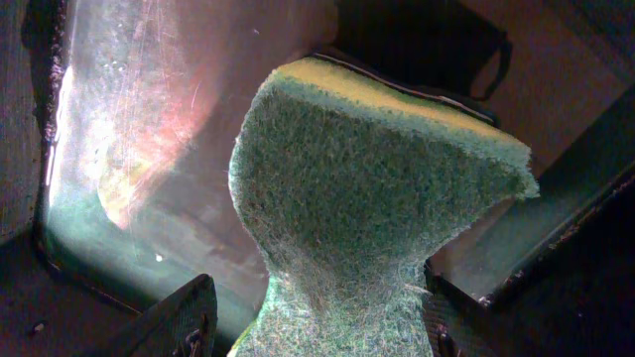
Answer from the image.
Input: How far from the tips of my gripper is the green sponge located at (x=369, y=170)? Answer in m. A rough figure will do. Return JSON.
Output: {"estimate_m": 0.05}
